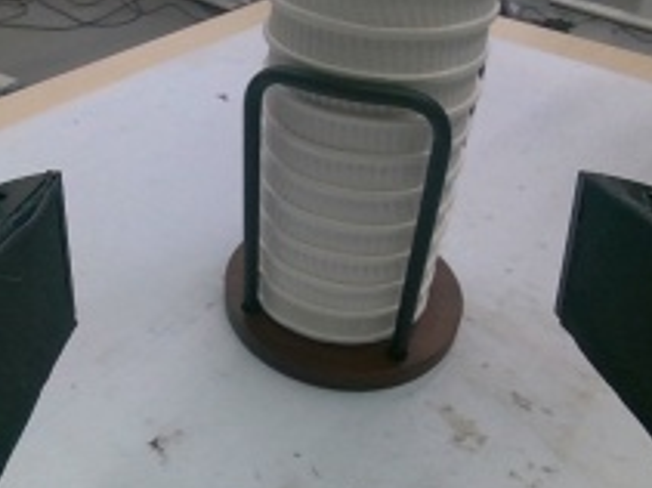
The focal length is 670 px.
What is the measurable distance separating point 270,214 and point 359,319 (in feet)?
0.18

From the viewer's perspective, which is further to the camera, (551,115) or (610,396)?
(551,115)

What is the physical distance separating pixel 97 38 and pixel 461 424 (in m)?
2.14

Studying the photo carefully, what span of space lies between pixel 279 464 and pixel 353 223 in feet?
0.30

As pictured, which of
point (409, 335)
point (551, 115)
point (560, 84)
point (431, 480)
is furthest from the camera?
point (560, 84)

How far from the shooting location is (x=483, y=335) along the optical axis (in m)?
0.31

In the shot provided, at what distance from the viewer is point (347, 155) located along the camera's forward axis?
22.6 cm

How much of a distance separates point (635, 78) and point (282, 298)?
42.3 centimetres

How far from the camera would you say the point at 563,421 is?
278 millimetres

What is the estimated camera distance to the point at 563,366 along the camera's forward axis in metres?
0.30

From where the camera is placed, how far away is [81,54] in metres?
2.00

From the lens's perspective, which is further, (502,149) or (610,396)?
(502,149)

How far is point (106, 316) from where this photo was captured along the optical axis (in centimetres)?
29.4

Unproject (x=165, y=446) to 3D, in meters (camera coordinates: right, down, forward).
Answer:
(-0.060, 0.075, 0.248)

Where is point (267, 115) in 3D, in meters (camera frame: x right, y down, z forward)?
(-0.022, -0.047, 0.241)

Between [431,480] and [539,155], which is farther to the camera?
[539,155]

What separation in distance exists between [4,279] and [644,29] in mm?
2871

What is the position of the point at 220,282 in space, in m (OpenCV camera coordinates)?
(-0.051, 0.018, 0.320)

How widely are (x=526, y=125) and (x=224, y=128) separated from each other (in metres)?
0.21

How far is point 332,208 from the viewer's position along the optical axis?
0.787ft

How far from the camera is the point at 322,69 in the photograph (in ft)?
0.69

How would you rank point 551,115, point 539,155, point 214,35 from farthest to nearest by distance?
point 214,35 → point 551,115 → point 539,155

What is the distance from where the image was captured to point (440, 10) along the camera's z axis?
0.20 m
